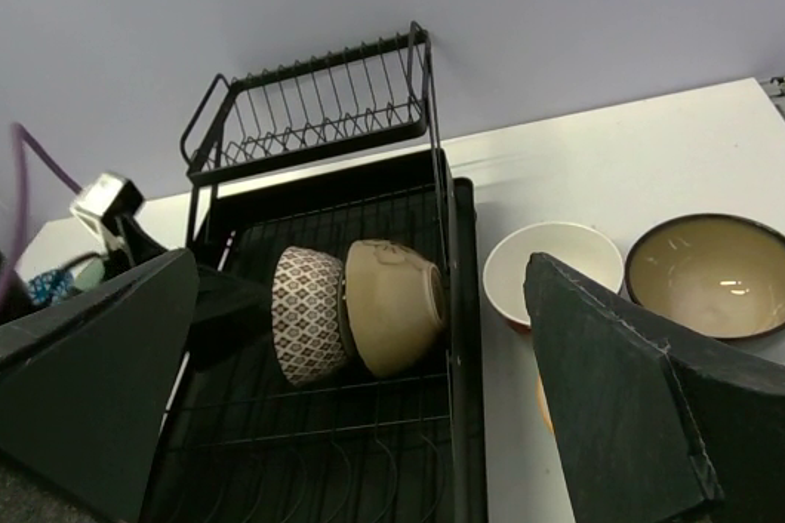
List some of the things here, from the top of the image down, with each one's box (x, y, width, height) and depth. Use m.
1. black dish rack: [179, 22, 259, 165], 0.742 m
2. white bowl: [483, 222, 141, 108], 0.519 m
3. beige bowl: [345, 240, 99, 138], 0.437 m

